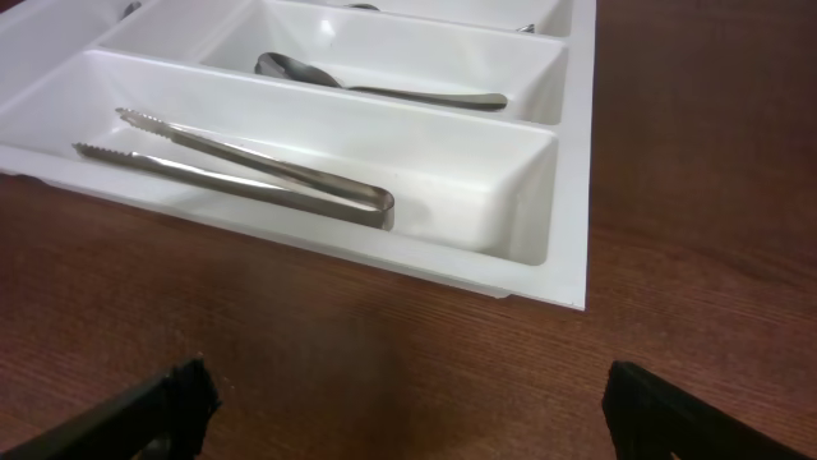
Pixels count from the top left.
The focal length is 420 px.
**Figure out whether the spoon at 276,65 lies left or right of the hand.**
Left.

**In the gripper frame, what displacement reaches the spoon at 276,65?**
Left: 9.9 cm; up: 5.3 cm; forward: 26.3 cm.

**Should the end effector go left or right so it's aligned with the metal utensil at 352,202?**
Left.

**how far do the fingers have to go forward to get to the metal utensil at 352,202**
17.2 cm.

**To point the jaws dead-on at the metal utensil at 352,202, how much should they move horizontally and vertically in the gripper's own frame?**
Left: 3.4 cm; down: 2.2 cm.

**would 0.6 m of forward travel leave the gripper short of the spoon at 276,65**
No.

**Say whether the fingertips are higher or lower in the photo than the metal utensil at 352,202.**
Lower.

